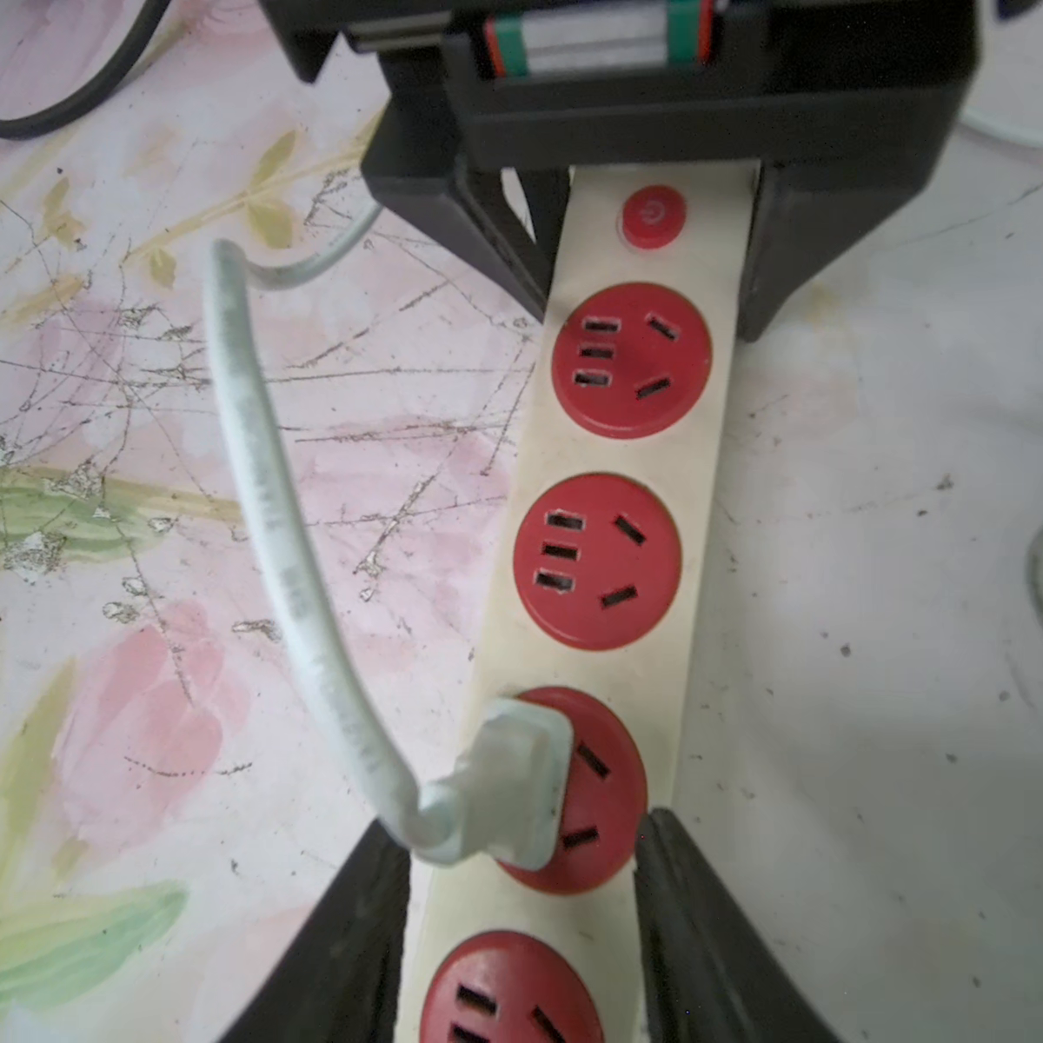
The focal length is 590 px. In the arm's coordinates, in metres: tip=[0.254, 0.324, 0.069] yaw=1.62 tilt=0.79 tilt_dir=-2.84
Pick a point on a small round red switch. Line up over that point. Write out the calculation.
Small round red switch: at (654, 211)
Going straight down, the gripper lands at: (529, 835)
Error right in the image: about 0.028 m
Error up in the image: about 0.130 m
Image right, in the arm's axes = (cos(yaw), sin(yaw)) = (cos(1.62), sin(1.62)) = (-0.049, 0.999)
Image up, in the arm's axes = (-sin(yaw), cos(yaw)) = (-0.999, -0.049)
Move = error right * image right + error up * image up = 0.028 * (-0.049, 0.999) + 0.130 * (-0.999, -0.049) = (-0.131, 0.022) m
New position = tip + move = (0.254, 0.324) + (-0.131, 0.022) = (0.123, 0.346) m
Length of the move = sqrt((-0.131)^2 + 0.022^2) = 0.133 m
Lined up to begin with (within 0.02 m)? 0.133 >= 0.02, so no
